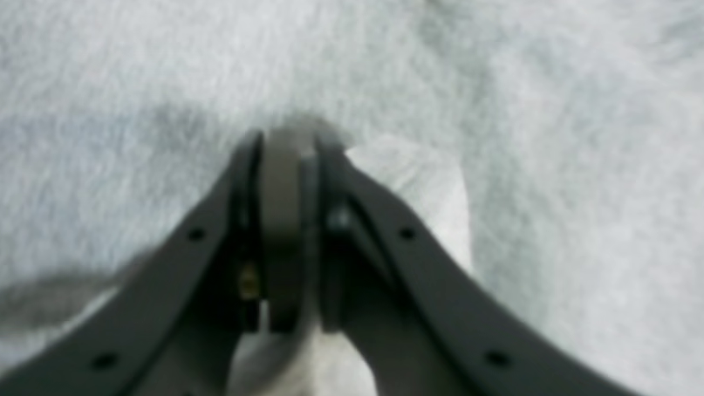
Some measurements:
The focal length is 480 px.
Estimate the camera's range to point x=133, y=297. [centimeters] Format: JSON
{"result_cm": 6.7}

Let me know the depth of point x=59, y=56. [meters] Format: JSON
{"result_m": 0.187}

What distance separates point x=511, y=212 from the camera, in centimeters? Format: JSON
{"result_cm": 20.0}

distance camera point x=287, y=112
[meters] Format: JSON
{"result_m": 0.192}

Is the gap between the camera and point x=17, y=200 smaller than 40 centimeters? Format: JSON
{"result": true}

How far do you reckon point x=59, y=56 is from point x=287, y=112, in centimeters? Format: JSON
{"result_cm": 9.9}

